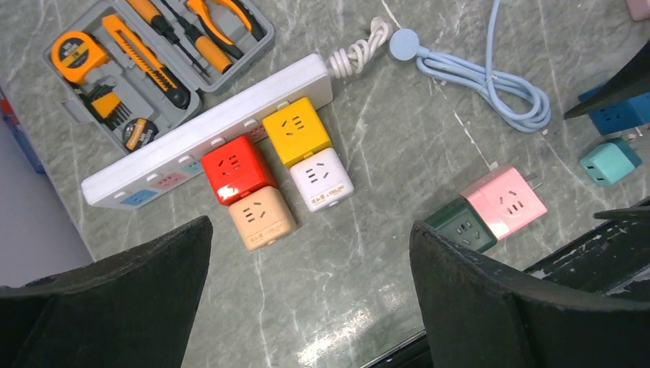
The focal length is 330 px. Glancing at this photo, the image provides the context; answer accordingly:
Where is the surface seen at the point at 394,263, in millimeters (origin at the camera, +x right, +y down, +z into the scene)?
(89, 98, 419)

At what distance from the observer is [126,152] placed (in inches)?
16.54

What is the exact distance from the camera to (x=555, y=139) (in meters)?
0.418

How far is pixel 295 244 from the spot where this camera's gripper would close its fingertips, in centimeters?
28.4

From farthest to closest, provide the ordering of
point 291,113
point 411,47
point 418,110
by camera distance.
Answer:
point 418,110, point 411,47, point 291,113

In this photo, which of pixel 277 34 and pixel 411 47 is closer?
pixel 411 47

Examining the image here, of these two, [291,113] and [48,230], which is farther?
[48,230]

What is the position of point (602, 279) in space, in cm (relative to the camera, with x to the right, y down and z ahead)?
(34.3, 11.5, 40.4)

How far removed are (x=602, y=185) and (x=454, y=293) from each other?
0.441 m

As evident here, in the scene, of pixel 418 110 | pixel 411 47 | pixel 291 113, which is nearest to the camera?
pixel 291 113

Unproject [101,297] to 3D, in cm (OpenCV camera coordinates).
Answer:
(-5.0, 2.5, 7.4)

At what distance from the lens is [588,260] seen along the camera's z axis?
1.334ft

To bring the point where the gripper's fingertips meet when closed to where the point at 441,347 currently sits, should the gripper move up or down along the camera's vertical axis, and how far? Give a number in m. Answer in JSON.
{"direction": "down", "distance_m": 0.035}

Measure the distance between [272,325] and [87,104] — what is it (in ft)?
1.218

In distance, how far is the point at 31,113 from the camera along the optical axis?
0.451 m

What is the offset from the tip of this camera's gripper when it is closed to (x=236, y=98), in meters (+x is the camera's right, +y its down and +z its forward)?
(-0.089, -0.112, 0.208)

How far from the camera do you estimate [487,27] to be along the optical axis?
430 millimetres

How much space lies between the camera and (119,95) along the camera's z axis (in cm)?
42.8

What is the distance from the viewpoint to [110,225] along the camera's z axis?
1.437 ft

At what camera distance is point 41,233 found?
418mm

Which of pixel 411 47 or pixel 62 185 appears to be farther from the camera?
pixel 62 185

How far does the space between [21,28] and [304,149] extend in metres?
0.448

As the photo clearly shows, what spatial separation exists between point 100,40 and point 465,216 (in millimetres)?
517

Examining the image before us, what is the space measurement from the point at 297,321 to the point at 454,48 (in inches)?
16.03

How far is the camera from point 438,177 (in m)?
0.422

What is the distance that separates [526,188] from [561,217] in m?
0.111

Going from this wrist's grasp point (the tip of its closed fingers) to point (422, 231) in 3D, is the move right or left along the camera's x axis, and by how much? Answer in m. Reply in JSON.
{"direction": "right", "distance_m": 0.045}
